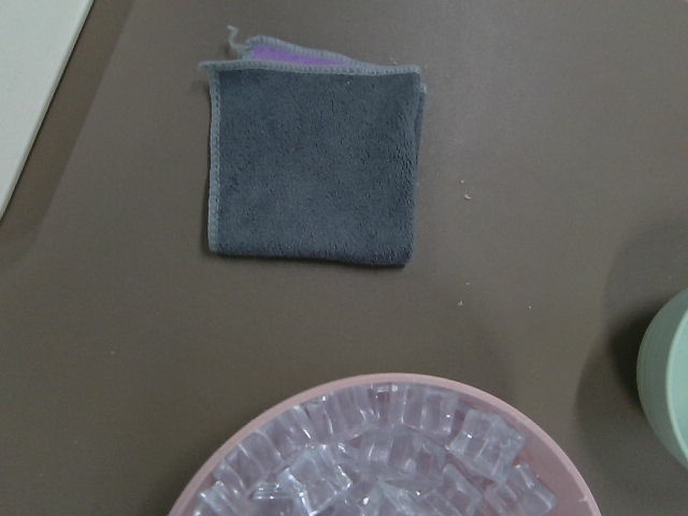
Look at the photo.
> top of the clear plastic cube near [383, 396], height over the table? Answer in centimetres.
8.6 cm
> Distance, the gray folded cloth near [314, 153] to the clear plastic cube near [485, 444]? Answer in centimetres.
18.4 cm
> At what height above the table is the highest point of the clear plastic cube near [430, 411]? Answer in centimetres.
8.8 cm
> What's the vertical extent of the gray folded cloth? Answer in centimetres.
1.7 cm
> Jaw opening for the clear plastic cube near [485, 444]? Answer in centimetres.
2.7 cm
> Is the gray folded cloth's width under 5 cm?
no
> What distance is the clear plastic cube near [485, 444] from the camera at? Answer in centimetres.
22.9 cm
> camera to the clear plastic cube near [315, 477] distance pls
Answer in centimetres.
24.1 cm
